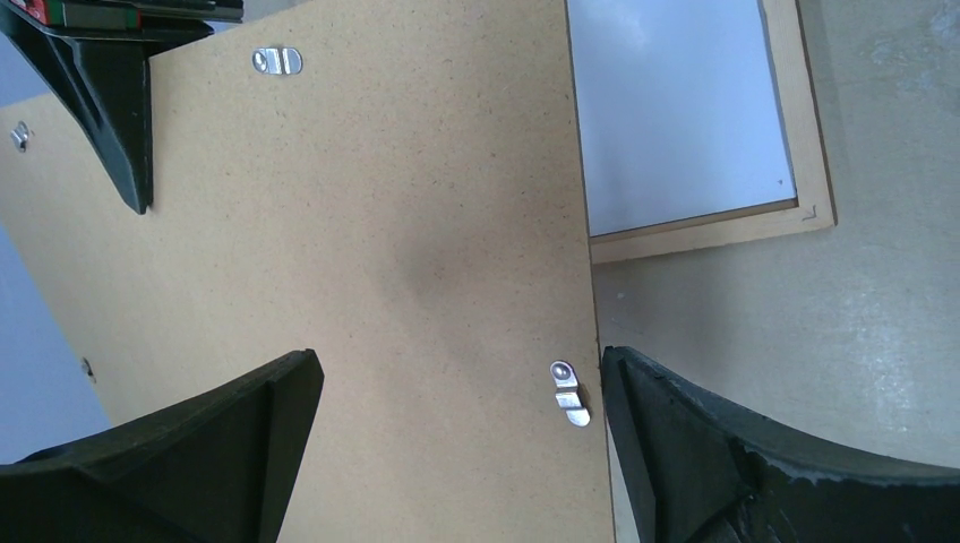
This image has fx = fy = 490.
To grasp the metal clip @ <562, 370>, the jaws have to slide right.
